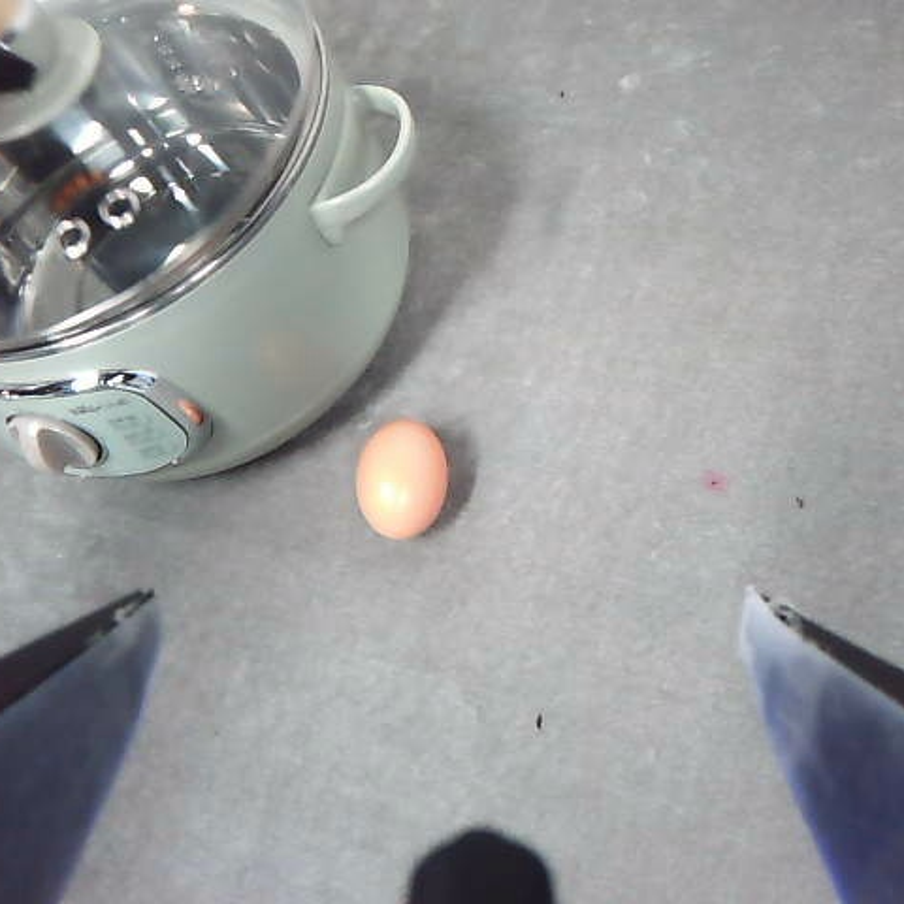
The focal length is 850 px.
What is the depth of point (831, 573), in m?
0.35
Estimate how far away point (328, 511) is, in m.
0.43
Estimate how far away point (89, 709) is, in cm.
10.6
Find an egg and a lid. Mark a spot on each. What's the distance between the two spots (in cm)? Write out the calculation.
Egg: pixel (403, 460), depth: about 38.5 cm
Lid: pixel (23, 217), depth: about 45.2 cm
Offset in the image plane: about 24.3 cm
Depth offset = 45.2 - 38.5 = 6.7 cm
Straight-line distance = sqrt(offset in the image plane^2 + depth offset^2) = sqrt(24.3^2 + 6.7^2) = 25.2 cm
